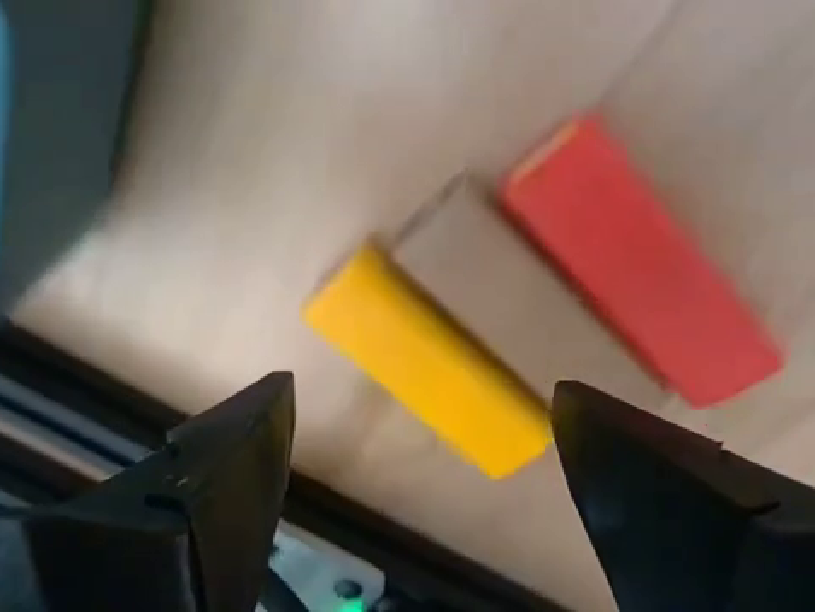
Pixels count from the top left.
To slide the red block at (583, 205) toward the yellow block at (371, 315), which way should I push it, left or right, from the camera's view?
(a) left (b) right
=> (a) left
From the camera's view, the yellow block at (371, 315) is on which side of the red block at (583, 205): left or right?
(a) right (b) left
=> (b) left
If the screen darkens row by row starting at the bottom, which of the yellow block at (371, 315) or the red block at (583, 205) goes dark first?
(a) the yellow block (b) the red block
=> (a) the yellow block
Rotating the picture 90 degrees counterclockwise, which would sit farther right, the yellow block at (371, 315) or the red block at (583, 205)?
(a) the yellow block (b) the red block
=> (a) the yellow block
